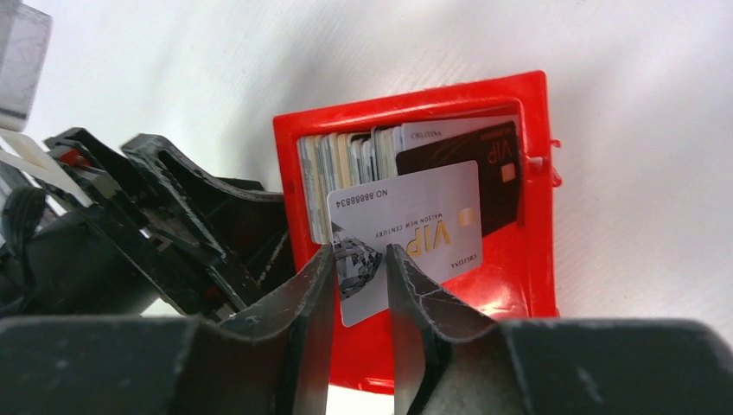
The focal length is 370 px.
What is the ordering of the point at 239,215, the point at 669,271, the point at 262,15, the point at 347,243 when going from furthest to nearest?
the point at 262,15 > the point at 669,271 > the point at 239,215 > the point at 347,243

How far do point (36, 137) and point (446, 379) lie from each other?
1.609 ft

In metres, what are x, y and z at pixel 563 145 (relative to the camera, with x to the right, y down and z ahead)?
(0.106, -0.034, 0.198)

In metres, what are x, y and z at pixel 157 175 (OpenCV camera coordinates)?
(-0.073, -0.012, 0.130)

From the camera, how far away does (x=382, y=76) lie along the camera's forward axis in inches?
9.02

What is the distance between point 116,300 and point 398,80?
0.185 meters

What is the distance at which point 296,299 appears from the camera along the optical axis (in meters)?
0.089

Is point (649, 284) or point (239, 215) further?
point (649, 284)

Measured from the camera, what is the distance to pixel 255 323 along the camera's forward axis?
72 millimetres

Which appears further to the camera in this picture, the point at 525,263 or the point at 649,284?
the point at 649,284

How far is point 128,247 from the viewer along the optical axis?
14.8cm

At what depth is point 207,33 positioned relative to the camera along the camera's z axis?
273 millimetres

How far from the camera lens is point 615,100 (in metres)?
0.186

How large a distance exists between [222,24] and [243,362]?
0.284 m

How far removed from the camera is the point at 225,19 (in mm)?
265

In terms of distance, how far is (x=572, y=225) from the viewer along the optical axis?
204 mm

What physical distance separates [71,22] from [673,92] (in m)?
0.447

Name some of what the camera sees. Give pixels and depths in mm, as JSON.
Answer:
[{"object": "credit cards", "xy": [406, 220], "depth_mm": 156}]
